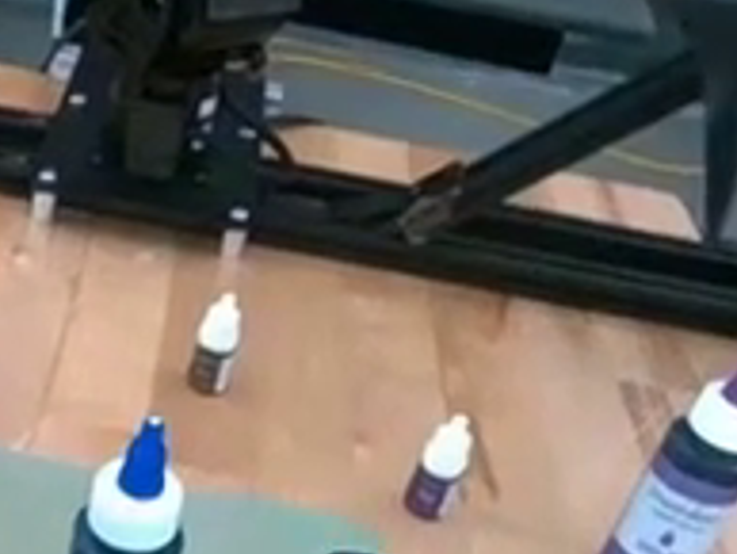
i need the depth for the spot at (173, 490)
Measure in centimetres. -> 36.7 centimetres
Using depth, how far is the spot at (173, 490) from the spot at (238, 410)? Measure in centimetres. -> 20.7 centimetres
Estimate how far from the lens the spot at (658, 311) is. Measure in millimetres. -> 755 millimetres
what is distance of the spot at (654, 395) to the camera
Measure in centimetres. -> 68.8 centimetres
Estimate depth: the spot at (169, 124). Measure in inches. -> 26.6 inches
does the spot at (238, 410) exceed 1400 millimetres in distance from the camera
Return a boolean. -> false
